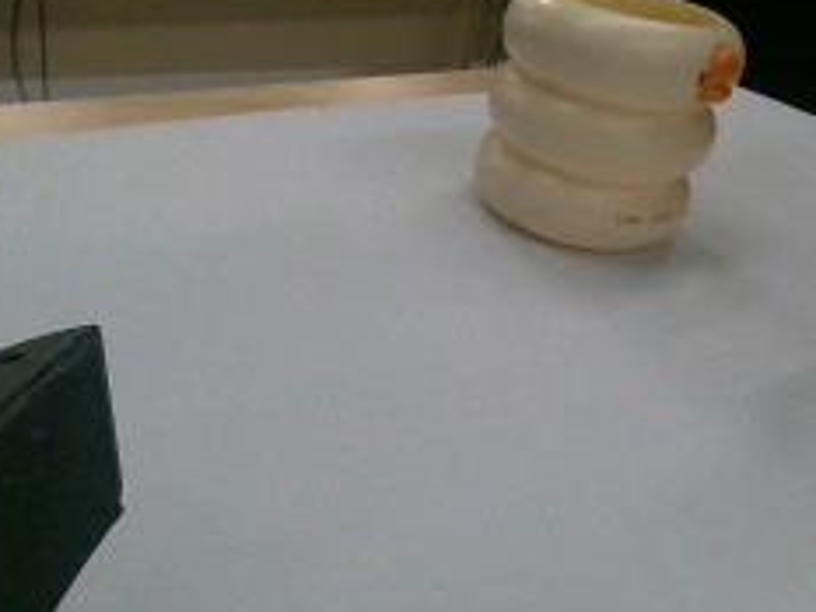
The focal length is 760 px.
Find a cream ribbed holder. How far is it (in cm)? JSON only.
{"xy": [618, 68], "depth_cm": 29.5}
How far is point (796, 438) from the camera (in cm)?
25.6
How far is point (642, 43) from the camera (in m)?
0.291
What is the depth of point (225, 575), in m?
0.179
